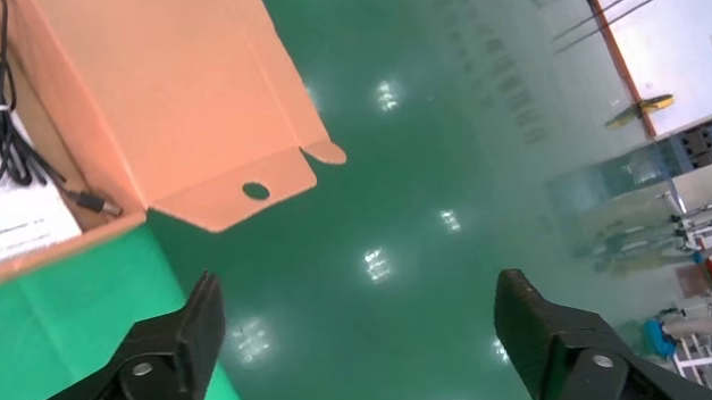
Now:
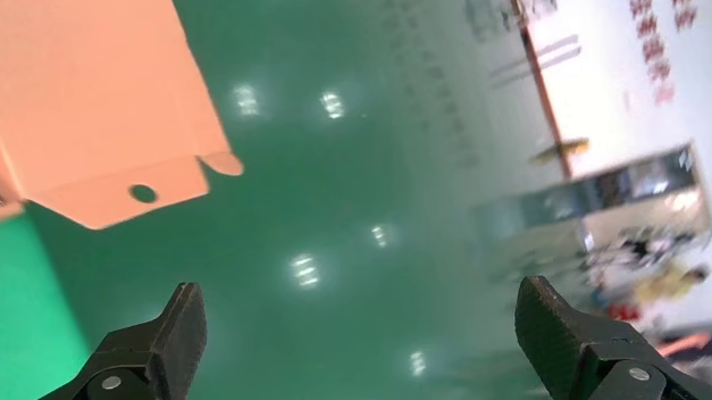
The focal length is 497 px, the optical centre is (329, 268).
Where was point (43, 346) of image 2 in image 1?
hidden
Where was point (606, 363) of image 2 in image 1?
on the gripper
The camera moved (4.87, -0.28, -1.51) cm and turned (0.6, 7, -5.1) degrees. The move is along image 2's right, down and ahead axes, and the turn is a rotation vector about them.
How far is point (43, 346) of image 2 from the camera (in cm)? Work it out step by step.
Match in image 1: hidden, so can't triangulate
Depth by eye ≈ 38.4 cm
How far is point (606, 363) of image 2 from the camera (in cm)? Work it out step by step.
Match in image 1: it moves with the camera, so can't triangulate
Depth by eye ≈ 10.6 cm
